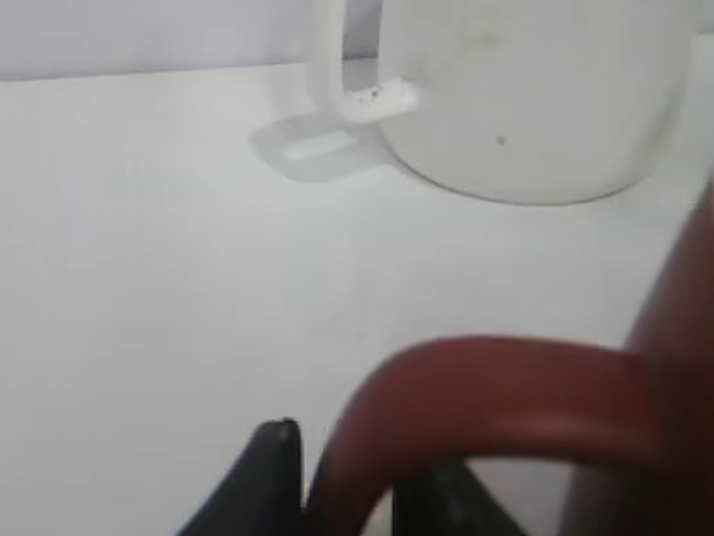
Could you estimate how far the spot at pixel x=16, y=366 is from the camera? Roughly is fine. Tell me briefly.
Seen from the camera, the spot at pixel x=16, y=366 lies at a depth of 0.18 meters.
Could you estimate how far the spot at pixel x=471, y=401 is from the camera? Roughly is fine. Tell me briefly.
Seen from the camera, the spot at pixel x=471, y=401 lies at a depth of 0.08 meters.
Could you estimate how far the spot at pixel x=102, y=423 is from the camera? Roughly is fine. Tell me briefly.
Seen from the camera, the spot at pixel x=102, y=423 lies at a depth of 0.16 meters.
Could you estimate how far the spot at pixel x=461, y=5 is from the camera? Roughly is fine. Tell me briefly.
Seen from the camera, the spot at pixel x=461, y=5 lies at a depth of 0.20 meters.
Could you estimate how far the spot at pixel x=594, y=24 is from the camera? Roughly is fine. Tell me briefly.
Seen from the camera, the spot at pixel x=594, y=24 lies at a depth of 0.20 meters.
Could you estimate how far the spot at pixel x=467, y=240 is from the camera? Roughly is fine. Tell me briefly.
Seen from the camera, the spot at pixel x=467, y=240 lies at a depth of 0.22 meters.
